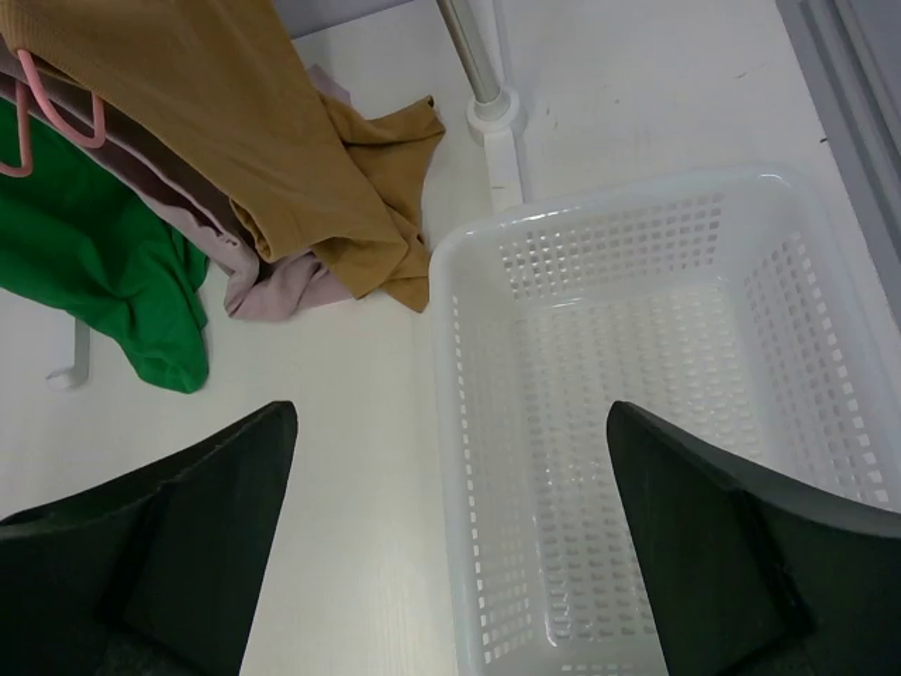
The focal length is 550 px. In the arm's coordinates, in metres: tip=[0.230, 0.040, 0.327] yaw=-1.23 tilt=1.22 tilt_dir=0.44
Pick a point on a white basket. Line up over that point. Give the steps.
White basket: pixel (690, 296)
Where the gripper would land: (563, 495)
Offset right in the picture ~ 0.116 m
Offset up in the picture ~ 0.155 m
Picture right, in the arm's axes = (cos(yaw), sin(yaw)) = (cos(-1.23), sin(-1.23)) = (0.334, -0.942)
Picture up, in the arm's axes = (-sin(yaw), cos(yaw)) = (0.942, 0.334)
Move = offset right * picture right + offset up * picture up = 0.116 * (0.334, -0.942) + 0.155 * (0.942, 0.334) = (0.185, -0.058) m
Target = tip + move = (0.230, 0.040) + (0.185, -0.058) = (0.415, -0.018) m
Length of the move = sqrt(0.185**2 + (-0.058)**2) = 0.194 m
Already lined up (within 0.02 m)? 0.194 >= 0.02, so no
